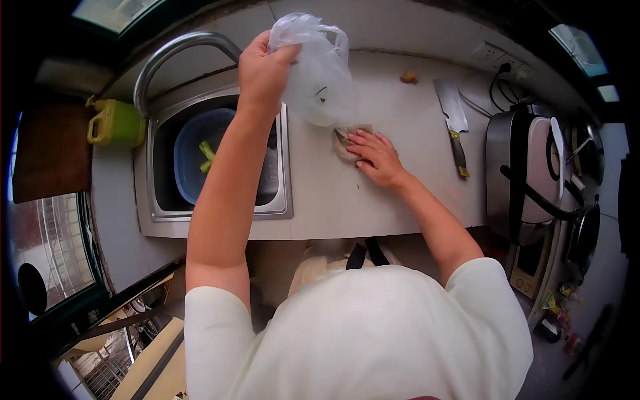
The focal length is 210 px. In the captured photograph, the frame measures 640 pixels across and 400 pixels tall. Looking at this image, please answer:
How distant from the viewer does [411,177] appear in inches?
15.52

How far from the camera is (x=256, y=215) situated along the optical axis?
0.510 m

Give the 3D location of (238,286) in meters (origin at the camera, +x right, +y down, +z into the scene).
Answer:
(-0.109, 0.107, 0.236)

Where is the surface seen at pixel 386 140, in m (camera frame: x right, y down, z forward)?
(0.146, -0.145, 0.431)

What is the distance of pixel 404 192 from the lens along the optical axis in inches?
15.45

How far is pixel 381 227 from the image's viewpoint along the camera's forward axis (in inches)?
18.28

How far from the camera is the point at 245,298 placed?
240 millimetres

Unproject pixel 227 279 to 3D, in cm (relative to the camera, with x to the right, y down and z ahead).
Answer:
(-11.8, 9.4, 22.5)

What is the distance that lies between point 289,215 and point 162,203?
1.527 feet

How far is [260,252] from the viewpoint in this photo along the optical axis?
148.5 cm

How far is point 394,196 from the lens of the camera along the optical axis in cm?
46.3

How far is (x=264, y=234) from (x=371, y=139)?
0.345 metres

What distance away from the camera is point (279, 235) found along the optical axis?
1.633 ft

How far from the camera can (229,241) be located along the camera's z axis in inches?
9.06
